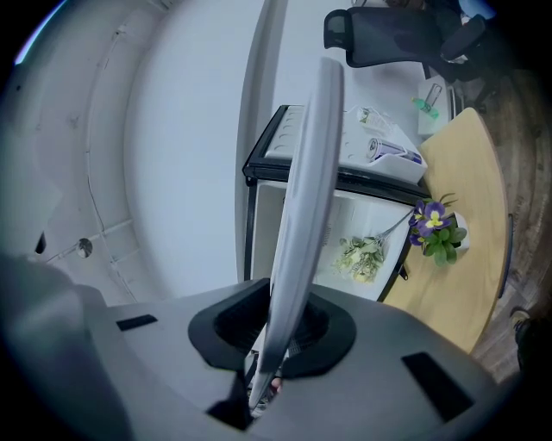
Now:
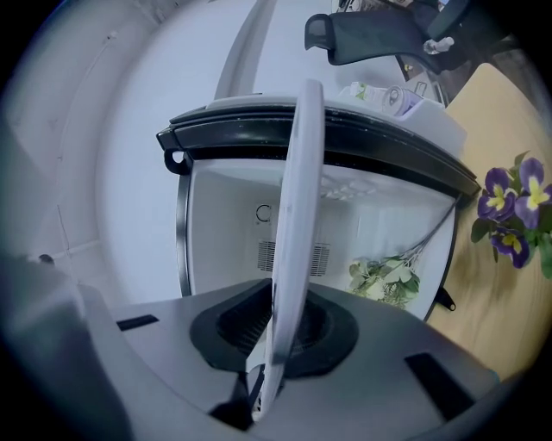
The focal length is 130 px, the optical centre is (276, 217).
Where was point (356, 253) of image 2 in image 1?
[350, 233]
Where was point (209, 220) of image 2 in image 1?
[263, 208]
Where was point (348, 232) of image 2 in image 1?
[345, 218]
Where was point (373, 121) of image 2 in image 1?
[347, 174]
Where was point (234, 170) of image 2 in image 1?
[280, 186]
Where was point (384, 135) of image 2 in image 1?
[350, 181]
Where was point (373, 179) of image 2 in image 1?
[349, 195]
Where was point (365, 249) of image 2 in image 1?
[356, 230]
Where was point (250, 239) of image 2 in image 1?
[278, 218]
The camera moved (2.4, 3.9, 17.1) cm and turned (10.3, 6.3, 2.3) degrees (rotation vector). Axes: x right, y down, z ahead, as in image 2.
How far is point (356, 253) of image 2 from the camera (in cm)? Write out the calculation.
Same point in image 1: (350, 233)
Lens distortion: too large to triangulate
Estimated depth ≈ 32.6 cm
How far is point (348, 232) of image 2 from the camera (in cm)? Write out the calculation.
Same point in image 1: (345, 218)
Lens distortion: too large to triangulate
Estimated depth ≈ 32.8 cm
